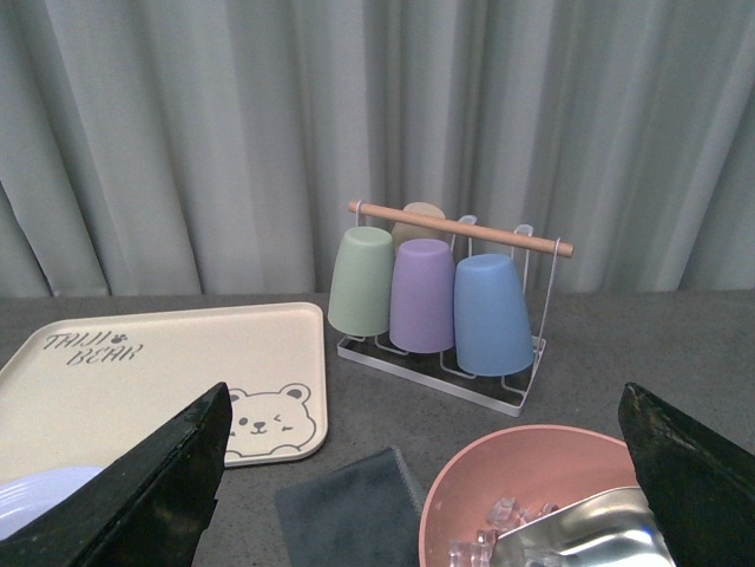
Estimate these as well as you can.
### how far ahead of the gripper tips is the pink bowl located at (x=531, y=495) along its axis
6.1 inches

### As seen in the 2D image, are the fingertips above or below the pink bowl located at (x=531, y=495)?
Above

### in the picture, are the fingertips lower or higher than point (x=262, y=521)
Higher

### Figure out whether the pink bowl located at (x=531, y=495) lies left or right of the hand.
Right

